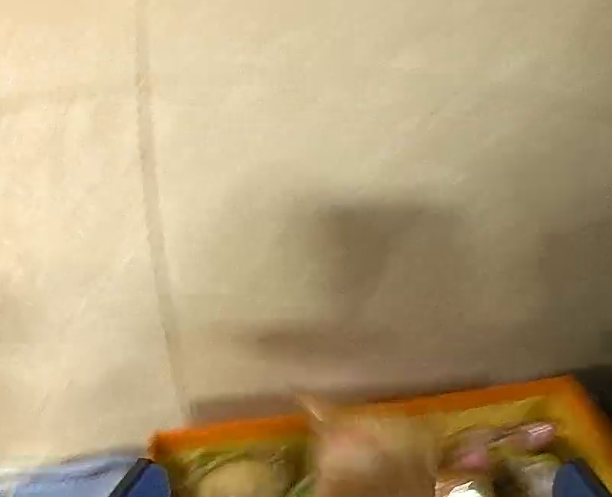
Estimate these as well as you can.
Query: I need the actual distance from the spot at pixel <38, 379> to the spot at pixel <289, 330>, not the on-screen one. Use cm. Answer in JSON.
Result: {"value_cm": 21.2}
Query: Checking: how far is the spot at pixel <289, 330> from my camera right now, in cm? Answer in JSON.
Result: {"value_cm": 34.9}
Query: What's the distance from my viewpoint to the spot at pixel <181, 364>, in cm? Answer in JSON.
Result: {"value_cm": 34.9}
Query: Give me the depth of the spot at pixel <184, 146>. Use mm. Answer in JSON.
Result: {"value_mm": 275}
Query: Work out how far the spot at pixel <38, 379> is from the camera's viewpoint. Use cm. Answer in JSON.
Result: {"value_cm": 33.1}
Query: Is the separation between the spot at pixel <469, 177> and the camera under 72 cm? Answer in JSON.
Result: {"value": true}
